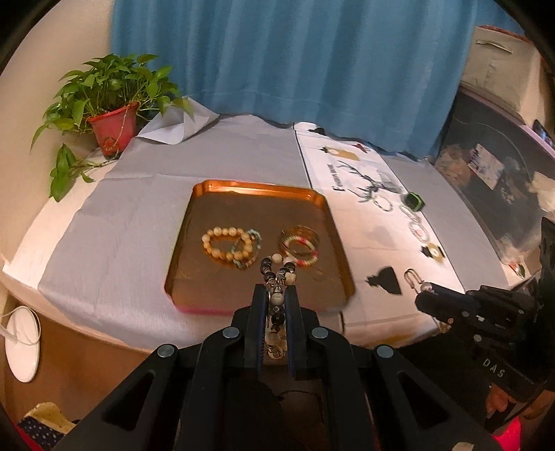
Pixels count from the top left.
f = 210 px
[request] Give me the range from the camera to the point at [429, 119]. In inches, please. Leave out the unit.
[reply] 22.7
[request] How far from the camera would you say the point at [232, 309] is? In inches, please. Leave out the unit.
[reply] 9.1
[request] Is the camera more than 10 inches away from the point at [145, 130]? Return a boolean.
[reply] True
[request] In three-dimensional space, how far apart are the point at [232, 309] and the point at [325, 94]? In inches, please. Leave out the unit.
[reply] 27.9
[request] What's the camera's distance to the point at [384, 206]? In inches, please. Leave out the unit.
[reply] 17.8
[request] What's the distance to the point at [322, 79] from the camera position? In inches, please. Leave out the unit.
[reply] 22.1
